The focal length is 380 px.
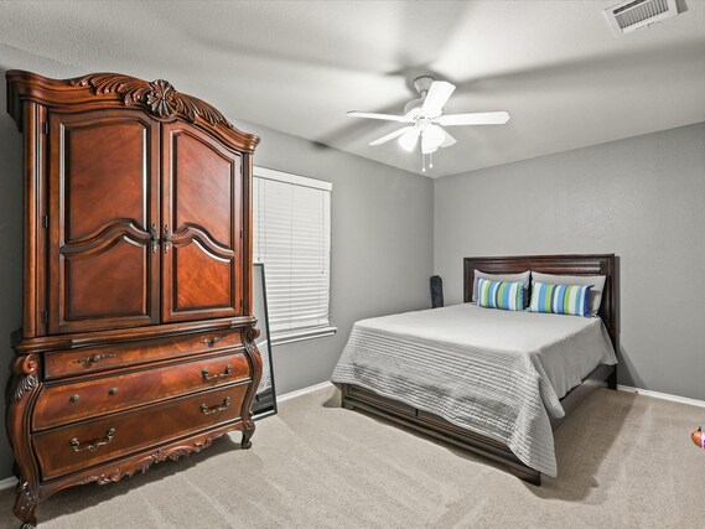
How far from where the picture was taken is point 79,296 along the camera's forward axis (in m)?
2.05

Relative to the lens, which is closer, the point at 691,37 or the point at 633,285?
the point at 691,37

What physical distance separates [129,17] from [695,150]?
4331mm

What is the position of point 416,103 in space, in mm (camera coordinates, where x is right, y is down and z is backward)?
(434, -1076, -2551)

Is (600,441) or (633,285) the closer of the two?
(600,441)

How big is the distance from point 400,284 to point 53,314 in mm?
3524

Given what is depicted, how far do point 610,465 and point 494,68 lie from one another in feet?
8.40

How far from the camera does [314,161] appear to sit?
3.86m

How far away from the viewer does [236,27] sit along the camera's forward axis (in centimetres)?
210

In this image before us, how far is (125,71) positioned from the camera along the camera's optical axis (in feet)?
8.41

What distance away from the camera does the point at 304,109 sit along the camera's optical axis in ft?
10.1

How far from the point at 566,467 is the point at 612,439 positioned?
24.3 inches

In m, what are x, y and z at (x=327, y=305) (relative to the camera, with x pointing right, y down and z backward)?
(-0.25, 0.42, -3.95)

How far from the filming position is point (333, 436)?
278 cm

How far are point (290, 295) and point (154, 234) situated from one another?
5.13 feet

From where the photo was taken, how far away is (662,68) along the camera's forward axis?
2365 millimetres

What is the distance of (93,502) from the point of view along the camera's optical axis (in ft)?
6.91

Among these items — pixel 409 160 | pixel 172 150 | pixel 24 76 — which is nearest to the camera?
pixel 24 76

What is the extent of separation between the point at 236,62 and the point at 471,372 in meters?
2.47

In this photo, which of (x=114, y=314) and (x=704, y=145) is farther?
(x=704, y=145)

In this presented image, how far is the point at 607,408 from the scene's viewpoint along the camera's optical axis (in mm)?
3175

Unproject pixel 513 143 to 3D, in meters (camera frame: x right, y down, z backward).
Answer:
(1.62, -1.22, -3.79)

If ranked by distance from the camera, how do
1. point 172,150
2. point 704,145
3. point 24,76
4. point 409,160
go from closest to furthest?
point 24,76 < point 172,150 < point 704,145 < point 409,160
